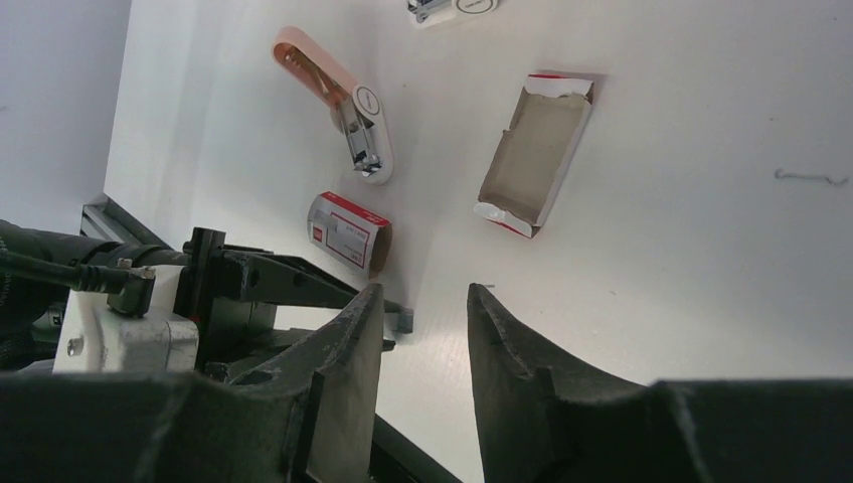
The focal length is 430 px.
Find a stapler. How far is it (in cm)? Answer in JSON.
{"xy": [306, 60], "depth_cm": 26.6}
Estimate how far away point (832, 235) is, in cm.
16.0
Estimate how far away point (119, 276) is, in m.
0.13
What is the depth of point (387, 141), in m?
0.30
